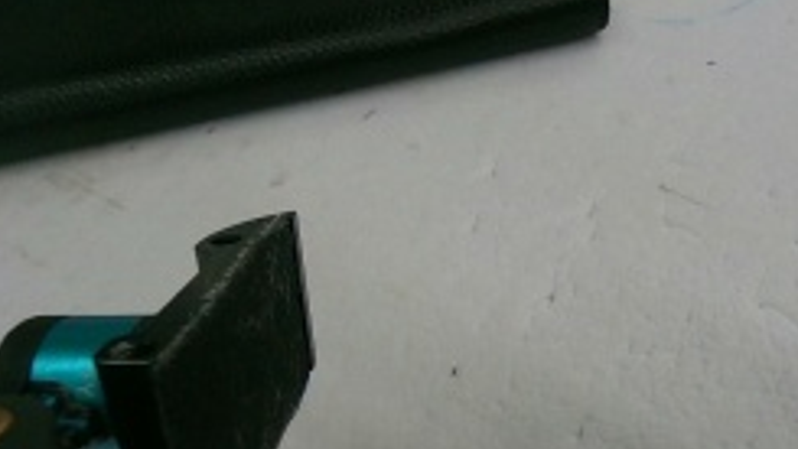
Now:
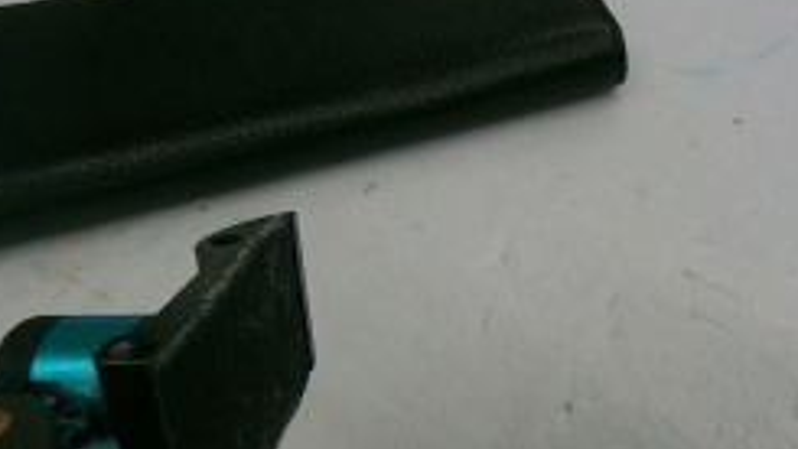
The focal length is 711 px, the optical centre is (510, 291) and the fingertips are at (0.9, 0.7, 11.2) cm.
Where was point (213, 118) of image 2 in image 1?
[224, 42]
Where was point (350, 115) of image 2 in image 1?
[352, 44]
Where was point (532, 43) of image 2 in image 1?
out of view
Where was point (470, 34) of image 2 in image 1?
out of view
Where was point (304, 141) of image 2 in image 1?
[309, 67]
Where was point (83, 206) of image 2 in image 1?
[98, 121]
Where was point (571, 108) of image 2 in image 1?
[558, 49]
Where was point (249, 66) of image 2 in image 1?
[258, 0]
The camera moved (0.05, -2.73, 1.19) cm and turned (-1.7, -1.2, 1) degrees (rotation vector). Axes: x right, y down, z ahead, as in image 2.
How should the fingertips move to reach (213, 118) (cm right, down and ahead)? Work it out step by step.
Same point in image 1: (224, 42)
Lens distortion: small
Without the rotation = (224, 42) rotated by (1.7, 1.2, -1) degrees = (234, 25)
Shift in y = 25 - 118 = -93 px
Pixels from centre = 25 - 291 = -266 px
Depth = (focal length × move down - pixels from centre × move ahead) / shift = (711 × (-2.73) - (-266) × 1.19) / (-93) = (-1941.03 - (-316.54)) / (-93) = -1624.49 / (-93) = 17.5 cm
Right of the camera = (x - centre x) × depth / focal length = (213 - 510) × 17.5 / 711 = -7.3 cm
Down from the camera = (y - centre y) × depth / focal length = (118 - 291) × 17.5 / 711 = -4.3 cm
From the fingertips = (right, down, depth) - fingertips = (-7.3, -4.3, 17.5) - (0.9, 0.7, 11.2) = (-8.2, -5.0, 6.3) cm
Would the fingertips close on that exact spot? no
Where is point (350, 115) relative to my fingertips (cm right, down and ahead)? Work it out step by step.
Same point in image 1: (352, 44)
Lens distortion: small
Without the rotation = (352, 44) rotated by (1.7, 1.2, -1) degrees = (361, 24)
Shift in y = 24 - 115 = -91 px
Pixels from centre = 24 - 291 = -267 px
Depth = (focal length × move down - pixels from centre × move ahead) / shift = (711 × (-2.73) - (-267) × 1.19) / (-91) = (-1941.03 - (-317.73)) / (-91) = -1623.3 / (-91) = 17.8 cm
Right of the camera = (x - centre x) × depth / focal length = (350 - 510) × 17.8 / 711 = -4.0 cm
Down from the camera = (y - centre y) × depth / focal length = (115 - 291) × 17.8 / 711 = -4.4 cm
From the fingertips = (right, down, depth) - fingertips = (-4.0, -4.4, 17.8) - (0.9, 0.7, 11.2) = (-4.9, -5.1, 6.6) cm
Would the fingertips close on that exact spot? no
